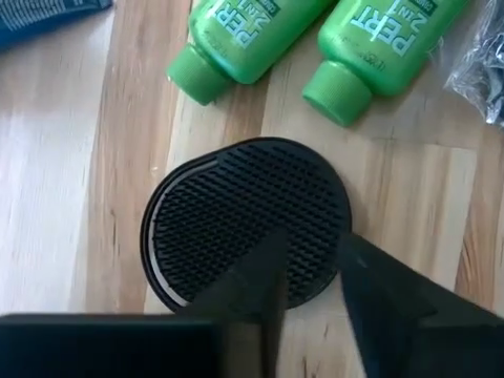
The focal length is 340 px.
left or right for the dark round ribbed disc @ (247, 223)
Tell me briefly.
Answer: Going by the photo, left.
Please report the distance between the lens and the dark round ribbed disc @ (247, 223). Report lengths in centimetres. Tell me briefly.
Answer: About 15.0 cm from the camera.
